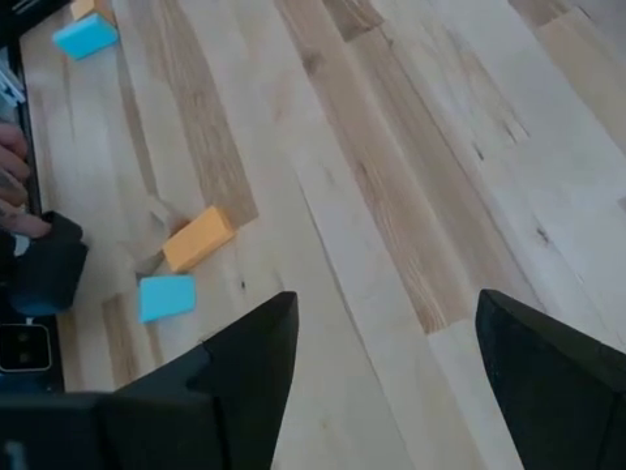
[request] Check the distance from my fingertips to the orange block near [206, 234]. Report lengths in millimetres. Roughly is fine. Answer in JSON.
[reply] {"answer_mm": 281}
